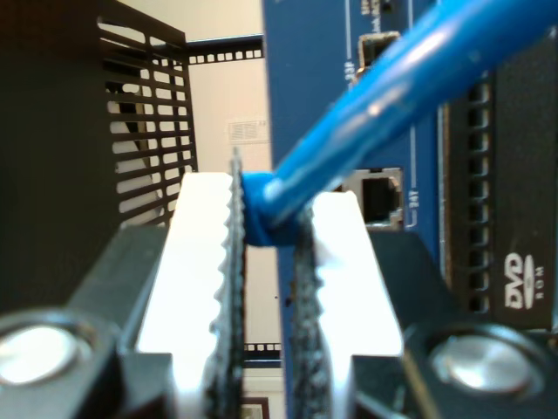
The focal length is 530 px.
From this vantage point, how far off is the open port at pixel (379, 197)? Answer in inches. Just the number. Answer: 5.6
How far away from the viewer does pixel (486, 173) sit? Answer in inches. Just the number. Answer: 5.1
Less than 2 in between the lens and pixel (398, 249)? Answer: no
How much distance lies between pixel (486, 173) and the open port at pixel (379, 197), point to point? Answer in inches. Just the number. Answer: 1.1
